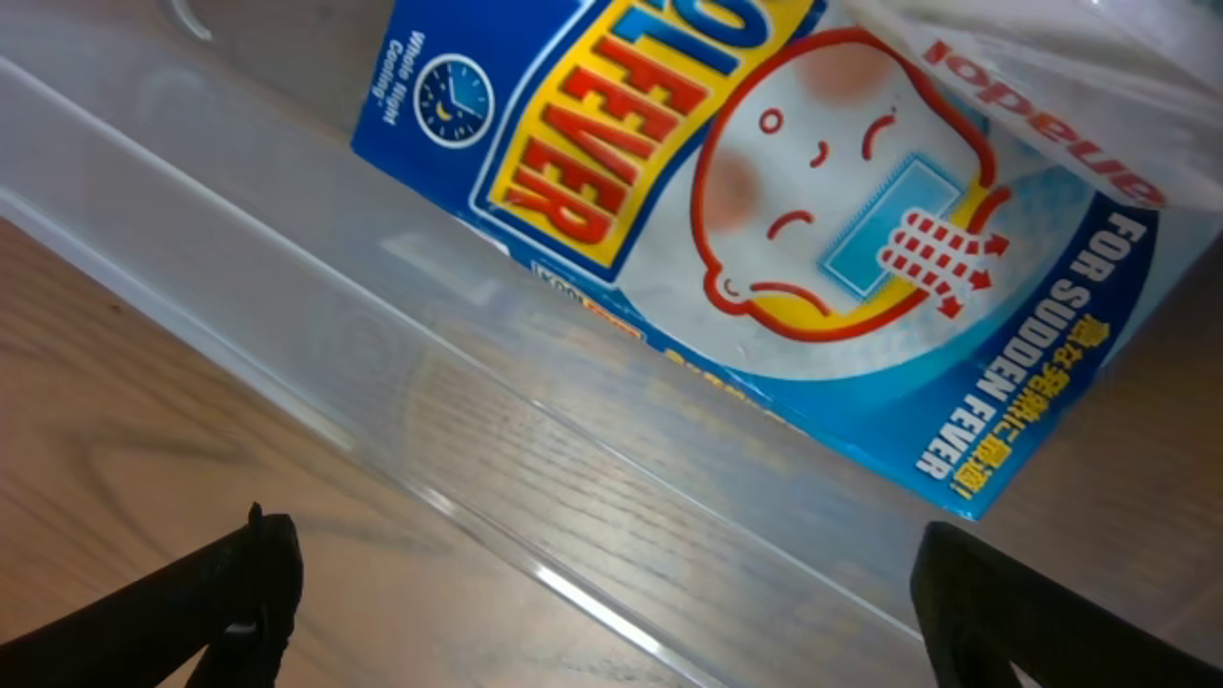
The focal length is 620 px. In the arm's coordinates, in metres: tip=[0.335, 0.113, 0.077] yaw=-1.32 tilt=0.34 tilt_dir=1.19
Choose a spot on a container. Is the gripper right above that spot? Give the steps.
Container: at (723, 541)
Where the gripper would land: (691, 395)
Error right in the picture ≈ 0.011 m
Error up in the picture ≈ -0.045 m
Picture right, in the arm's axes = (cos(yaw), sin(yaw)) = (cos(-1.32), sin(-1.32)) = (0.248, -0.969)
Picture up, in the arm's axes = (-sin(yaw), cos(yaw)) = (0.969, 0.248)
Move = error right × picture right + error up × picture up = 0.011 × (0.248, -0.969) + (-0.045) × (0.969, 0.248) = (-0.041, -0.022) m
New position = tip + move = (0.335, 0.113) + (-0.041, -0.022) = (0.294, 0.091) m
Distance to move = √((-0.041)² + (-0.022)²) = 0.047 m
Lined up (within 0.02 m)? 0.047 ≥ 0.02, so no
